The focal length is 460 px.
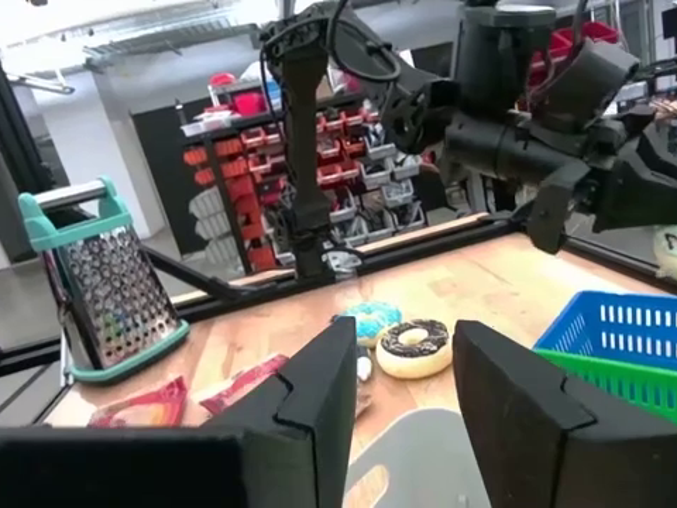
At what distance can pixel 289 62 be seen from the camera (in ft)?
1.853

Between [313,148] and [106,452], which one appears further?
[313,148]

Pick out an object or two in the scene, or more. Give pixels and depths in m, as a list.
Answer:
- blue bin (639, 339): 0.373 m

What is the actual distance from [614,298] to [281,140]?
48.0 cm

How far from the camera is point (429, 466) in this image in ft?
0.858

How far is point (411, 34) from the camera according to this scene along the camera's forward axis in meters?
4.693

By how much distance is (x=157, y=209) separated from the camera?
5.045 metres

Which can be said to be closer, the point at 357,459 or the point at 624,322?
the point at 357,459

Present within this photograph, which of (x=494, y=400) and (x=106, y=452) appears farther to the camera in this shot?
(x=494, y=400)

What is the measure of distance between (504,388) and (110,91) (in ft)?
18.086

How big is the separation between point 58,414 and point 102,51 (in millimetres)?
4838

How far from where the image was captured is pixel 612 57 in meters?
0.298

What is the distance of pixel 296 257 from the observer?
0.764 m

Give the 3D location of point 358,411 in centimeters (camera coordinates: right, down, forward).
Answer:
(1.9, 14.0, 40.5)

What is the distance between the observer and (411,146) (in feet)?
1.349

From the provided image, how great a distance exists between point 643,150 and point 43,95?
578.9 centimetres

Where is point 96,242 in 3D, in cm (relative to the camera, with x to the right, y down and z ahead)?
(-31.0, -1.5, 59.6)

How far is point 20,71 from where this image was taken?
4512 millimetres
